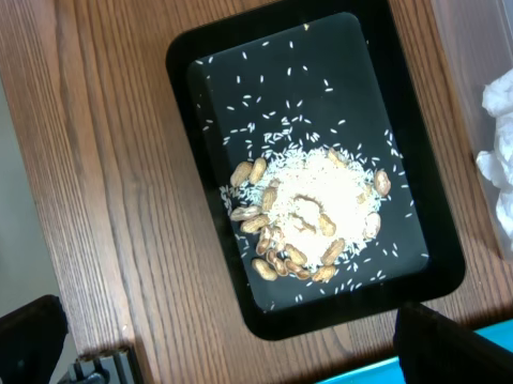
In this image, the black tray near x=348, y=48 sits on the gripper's right.
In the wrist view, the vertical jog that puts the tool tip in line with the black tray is 5.1 centimetres up.
